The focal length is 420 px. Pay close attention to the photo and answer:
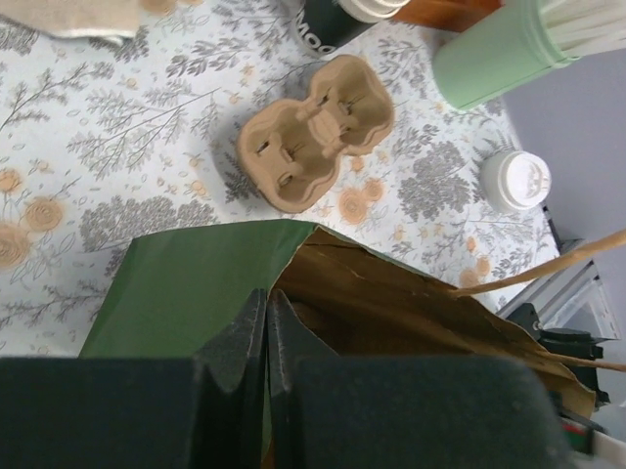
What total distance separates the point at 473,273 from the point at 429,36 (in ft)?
1.173

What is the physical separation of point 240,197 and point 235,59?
0.159 metres

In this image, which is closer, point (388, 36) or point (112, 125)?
point (112, 125)

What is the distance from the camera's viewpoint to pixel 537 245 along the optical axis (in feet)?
2.360

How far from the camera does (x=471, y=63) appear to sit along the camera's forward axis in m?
0.595

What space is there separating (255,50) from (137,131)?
0.175 m

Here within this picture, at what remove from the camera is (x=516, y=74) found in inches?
22.43

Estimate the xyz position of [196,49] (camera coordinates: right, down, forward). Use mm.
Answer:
(-125, -198, 439)

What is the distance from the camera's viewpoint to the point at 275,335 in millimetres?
96

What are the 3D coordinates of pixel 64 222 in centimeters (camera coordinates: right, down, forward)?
(-21.8, -1.1, 34.8)

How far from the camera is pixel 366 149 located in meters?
0.480

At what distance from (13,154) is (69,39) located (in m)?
0.124

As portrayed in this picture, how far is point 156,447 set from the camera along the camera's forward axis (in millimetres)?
29

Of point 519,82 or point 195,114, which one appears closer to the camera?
point 195,114

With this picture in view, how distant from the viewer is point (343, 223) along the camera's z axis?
0.512 m

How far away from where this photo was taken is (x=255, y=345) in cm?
9.2

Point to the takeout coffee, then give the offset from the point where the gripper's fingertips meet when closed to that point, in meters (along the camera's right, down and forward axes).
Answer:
[515, 181], offset (0.309, -0.098, 0.490)
